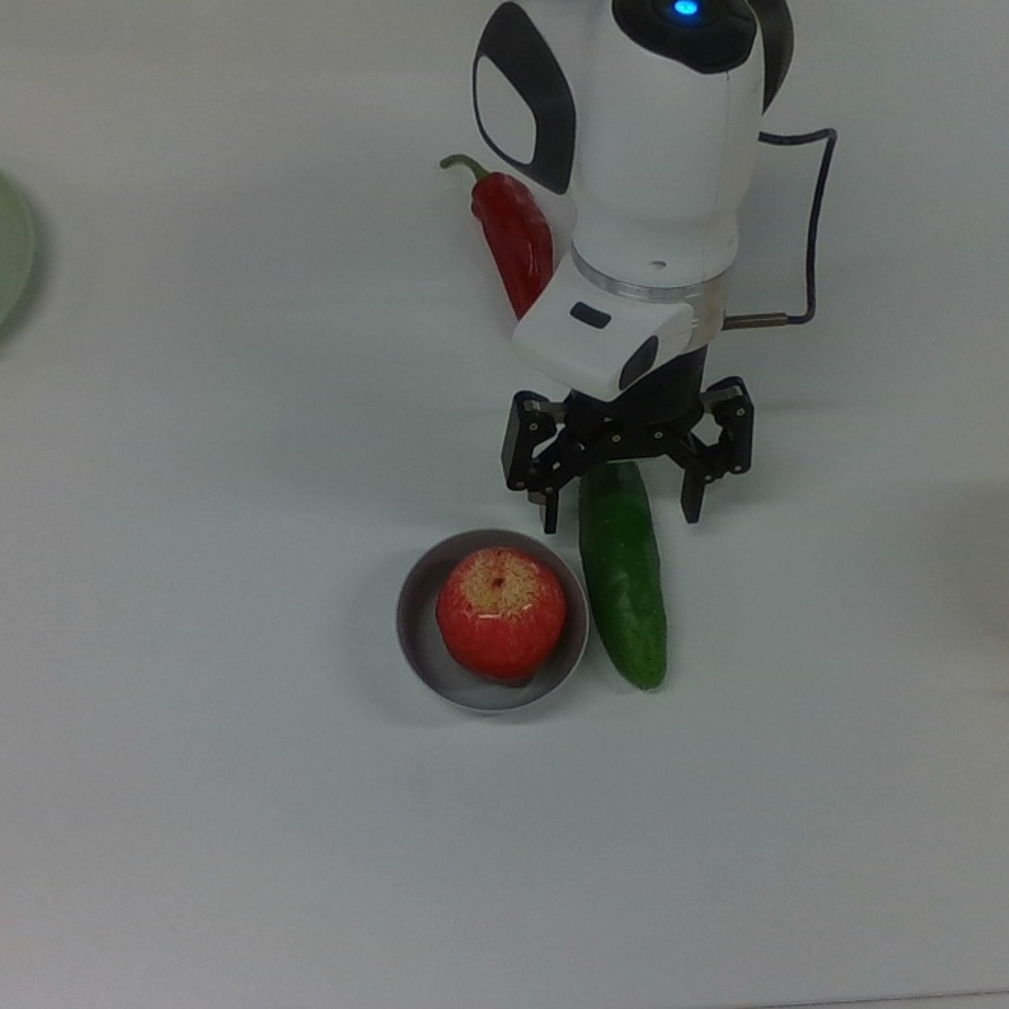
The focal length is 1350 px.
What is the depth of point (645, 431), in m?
0.80
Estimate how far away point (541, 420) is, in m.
0.79
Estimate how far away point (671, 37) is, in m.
0.61
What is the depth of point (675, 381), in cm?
74.3
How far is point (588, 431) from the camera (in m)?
0.80
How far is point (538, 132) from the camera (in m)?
0.68
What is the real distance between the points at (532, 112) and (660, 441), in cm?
21.9
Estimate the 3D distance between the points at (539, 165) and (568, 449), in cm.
19.3
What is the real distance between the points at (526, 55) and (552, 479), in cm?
25.8
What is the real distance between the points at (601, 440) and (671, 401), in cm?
5.8
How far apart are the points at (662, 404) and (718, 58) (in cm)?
20.7
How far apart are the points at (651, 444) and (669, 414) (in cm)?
5.4
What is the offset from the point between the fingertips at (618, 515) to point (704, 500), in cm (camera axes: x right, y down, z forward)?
5.4, -1.0, -1.1
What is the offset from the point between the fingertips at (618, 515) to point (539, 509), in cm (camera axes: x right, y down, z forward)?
-5.2, -0.5, -2.4
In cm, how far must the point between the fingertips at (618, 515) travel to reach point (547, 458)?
6.9
